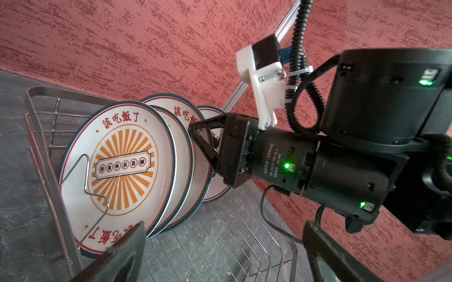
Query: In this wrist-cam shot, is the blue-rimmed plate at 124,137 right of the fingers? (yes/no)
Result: no
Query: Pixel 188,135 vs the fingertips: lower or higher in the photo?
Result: higher
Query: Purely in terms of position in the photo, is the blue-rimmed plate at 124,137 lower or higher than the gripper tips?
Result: higher
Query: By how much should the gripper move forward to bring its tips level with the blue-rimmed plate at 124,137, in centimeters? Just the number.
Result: 14.1
